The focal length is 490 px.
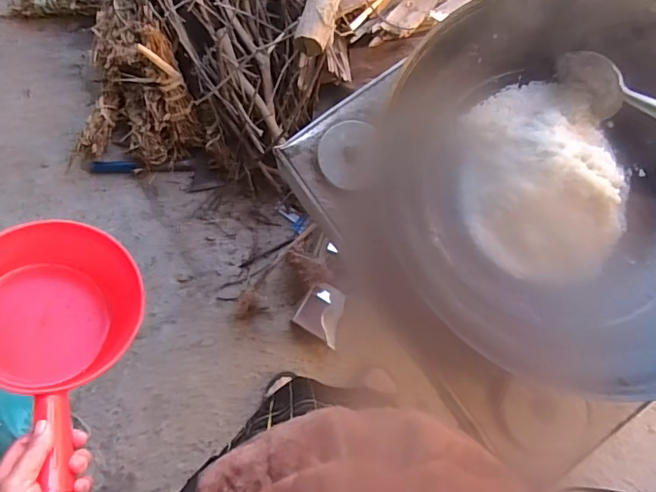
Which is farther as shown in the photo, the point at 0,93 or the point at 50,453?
the point at 0,93

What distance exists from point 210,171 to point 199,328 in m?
0.417

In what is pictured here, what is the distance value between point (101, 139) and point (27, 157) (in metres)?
0.233

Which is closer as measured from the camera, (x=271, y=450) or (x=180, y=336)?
(x=271, y=450)

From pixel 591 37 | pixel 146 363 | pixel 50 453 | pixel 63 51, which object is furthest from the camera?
pixel 63 51

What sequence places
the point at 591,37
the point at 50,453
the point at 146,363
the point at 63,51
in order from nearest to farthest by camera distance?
the point at 50,453, the point at 591,37, the point at 146,363, the point at 63,51

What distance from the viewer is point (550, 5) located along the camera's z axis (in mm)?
538

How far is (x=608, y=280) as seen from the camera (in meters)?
0.679

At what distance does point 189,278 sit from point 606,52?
105.1cm

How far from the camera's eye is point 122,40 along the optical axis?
124.8cm

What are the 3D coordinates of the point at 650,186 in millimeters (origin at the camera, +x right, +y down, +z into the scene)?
(460, -86, 698)

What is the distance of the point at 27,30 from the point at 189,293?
38.28 inches

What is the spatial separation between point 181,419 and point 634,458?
1121 millimetres

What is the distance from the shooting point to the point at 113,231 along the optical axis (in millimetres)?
1303

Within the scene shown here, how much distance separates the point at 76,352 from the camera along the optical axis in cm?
58.7

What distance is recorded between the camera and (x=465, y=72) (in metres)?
0.659

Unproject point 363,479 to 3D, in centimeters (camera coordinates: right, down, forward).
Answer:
(2.0, 13.5, 30.2)

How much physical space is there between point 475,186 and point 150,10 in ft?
3.177

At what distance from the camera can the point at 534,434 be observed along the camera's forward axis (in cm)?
70.8

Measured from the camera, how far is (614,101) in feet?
2.177

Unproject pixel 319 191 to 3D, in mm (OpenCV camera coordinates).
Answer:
(-14, -83, 717)

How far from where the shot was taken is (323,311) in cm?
128.1

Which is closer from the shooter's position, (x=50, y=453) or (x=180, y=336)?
(x=50, y=453)
